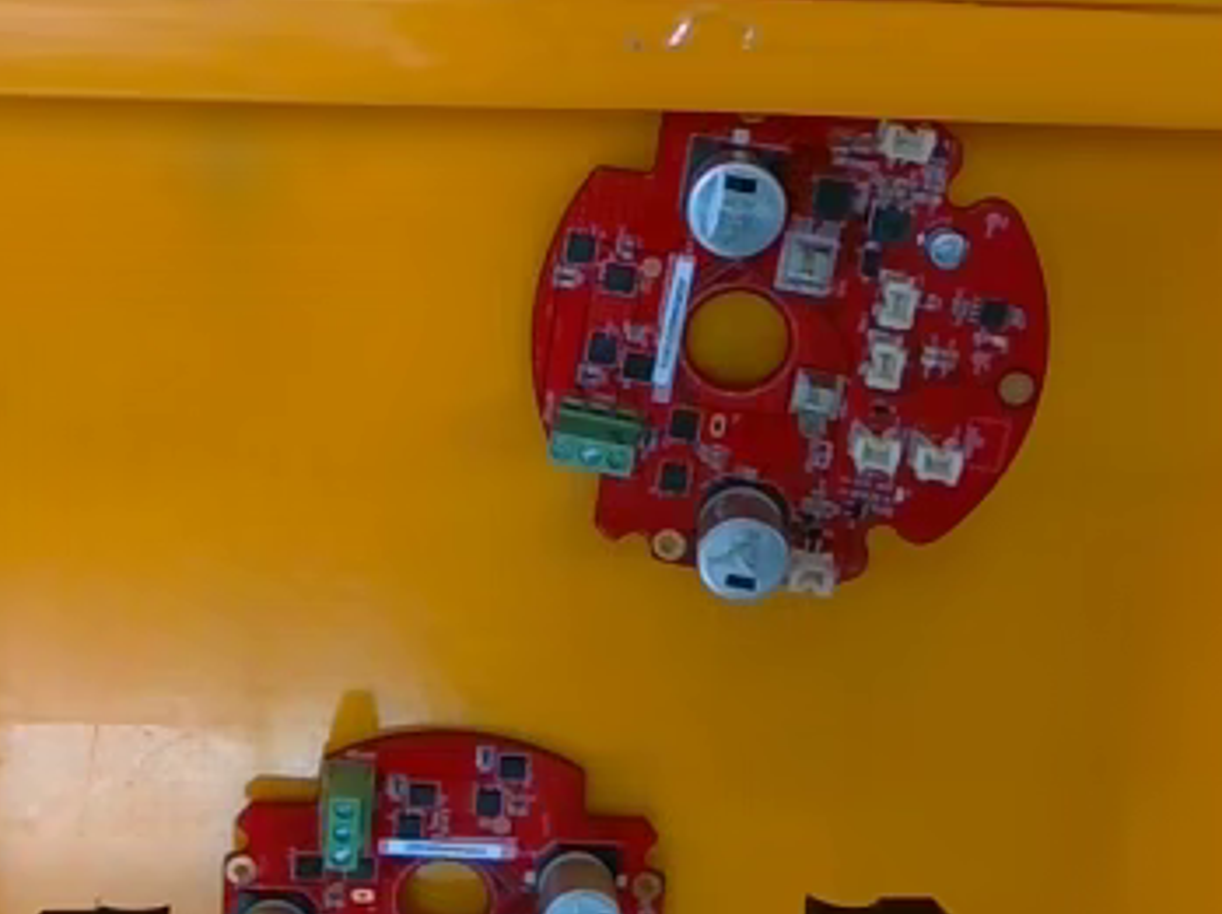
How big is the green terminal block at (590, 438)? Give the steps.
Actual size ≈ 1.4 cm
Edge pixels: (555, 429), (633, 449)
Apparent size = √((633 - 555)² + (449 - 429)²) = 81 px
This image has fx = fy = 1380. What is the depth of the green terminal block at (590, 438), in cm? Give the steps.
Distance from the camera = focal length · actual size / apparent size = 1380 · 1.4 / 81 = 23.9 cm
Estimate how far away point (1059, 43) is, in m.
0.18
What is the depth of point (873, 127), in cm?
23.4
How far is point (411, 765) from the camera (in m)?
0.28
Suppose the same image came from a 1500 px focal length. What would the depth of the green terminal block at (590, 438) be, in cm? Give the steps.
Distance from the camera = focal length · actual size / apparent size = 1500 · 1.4 / 81 = 25.9 cm
